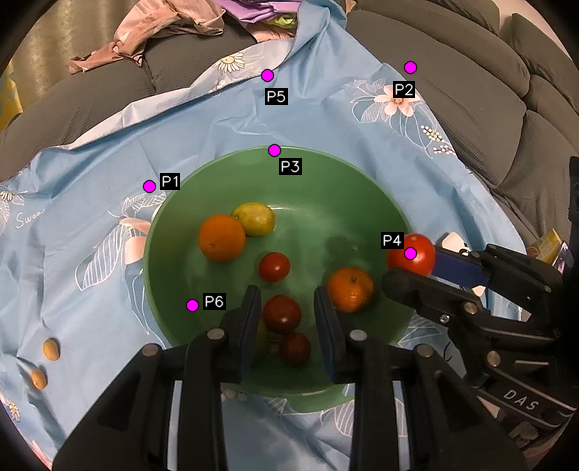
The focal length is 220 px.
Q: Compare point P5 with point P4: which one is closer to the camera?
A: Point P4 is in front.
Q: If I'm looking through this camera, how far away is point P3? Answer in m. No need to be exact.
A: I'd estimate 0.20 m.
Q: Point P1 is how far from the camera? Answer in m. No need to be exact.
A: Its depth is about 0.25 m.
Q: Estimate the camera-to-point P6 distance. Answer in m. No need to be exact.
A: Point P6 sits about 0.17 m away.
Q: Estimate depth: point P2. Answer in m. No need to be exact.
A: 0.40 m from the camera.
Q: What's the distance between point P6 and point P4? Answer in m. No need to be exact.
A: That's roughly 0.17 m.
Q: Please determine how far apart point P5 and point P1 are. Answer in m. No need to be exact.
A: I'd say 0.34 m.
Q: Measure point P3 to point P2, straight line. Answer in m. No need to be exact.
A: About 0.54 m apart.
